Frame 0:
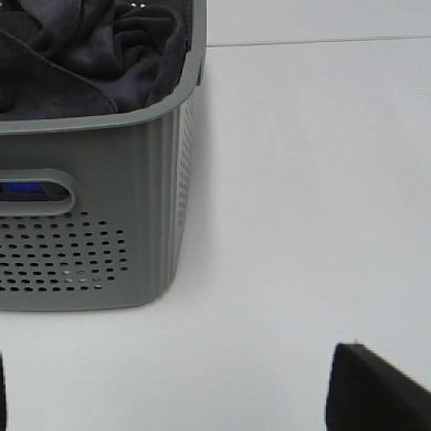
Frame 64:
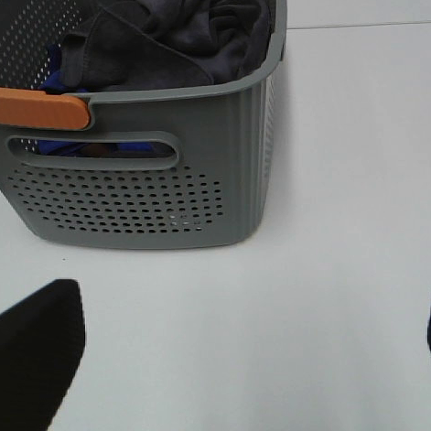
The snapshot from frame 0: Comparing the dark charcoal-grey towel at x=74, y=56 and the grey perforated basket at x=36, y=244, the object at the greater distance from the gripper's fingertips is the dark charcoal-grey towel.
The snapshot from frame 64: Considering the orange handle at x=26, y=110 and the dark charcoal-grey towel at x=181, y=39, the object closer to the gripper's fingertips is the orange handle.
